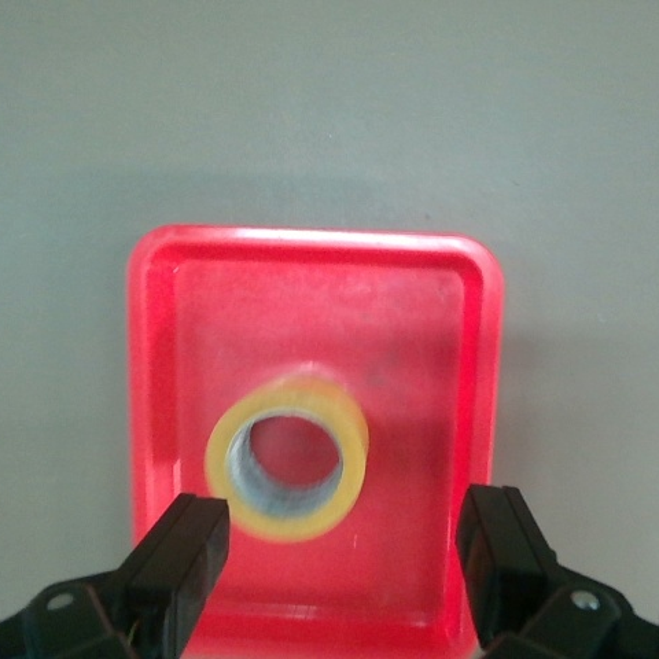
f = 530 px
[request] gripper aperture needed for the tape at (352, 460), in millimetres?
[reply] Approx. 114 mm
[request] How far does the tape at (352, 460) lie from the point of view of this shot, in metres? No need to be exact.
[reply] Approx. 0.38 m
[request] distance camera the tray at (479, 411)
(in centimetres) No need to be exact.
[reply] Approx. 38 cm
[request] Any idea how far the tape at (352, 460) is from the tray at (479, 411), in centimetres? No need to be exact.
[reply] Approx. 10 cm
